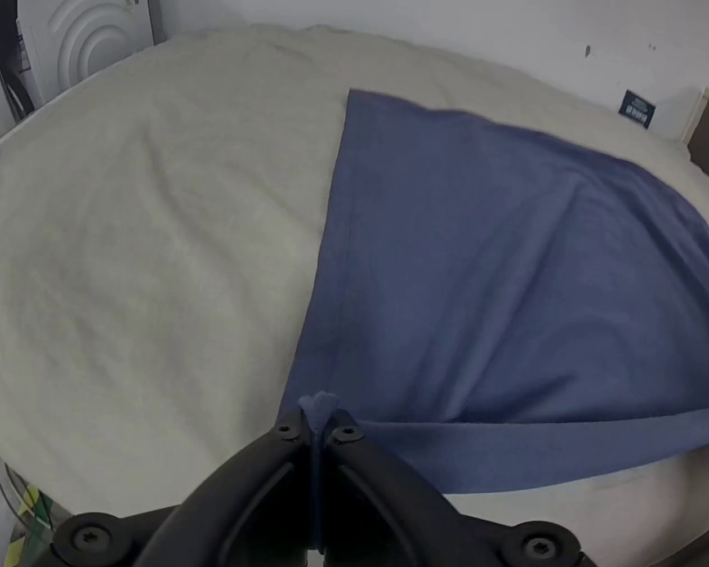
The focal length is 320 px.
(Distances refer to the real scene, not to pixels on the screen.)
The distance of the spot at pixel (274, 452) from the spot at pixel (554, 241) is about 28.5 cm.
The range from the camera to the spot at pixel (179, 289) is 18.5 cm.
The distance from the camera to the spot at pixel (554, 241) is 25.8 cm.
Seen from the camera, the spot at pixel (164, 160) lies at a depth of 26.7 cm.
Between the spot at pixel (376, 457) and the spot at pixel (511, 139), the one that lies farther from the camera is the spot at pixel (511, 139).
